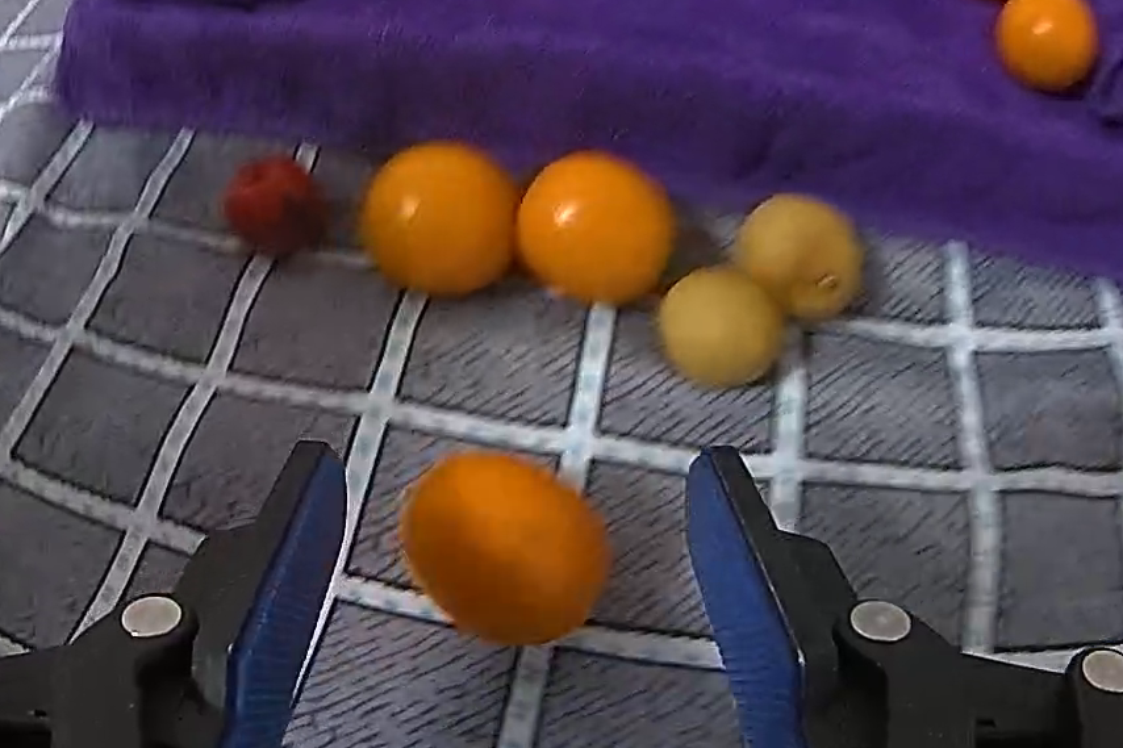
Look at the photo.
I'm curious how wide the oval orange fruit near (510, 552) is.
~0.035 meters
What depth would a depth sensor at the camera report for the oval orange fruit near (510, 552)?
~0.122 meters
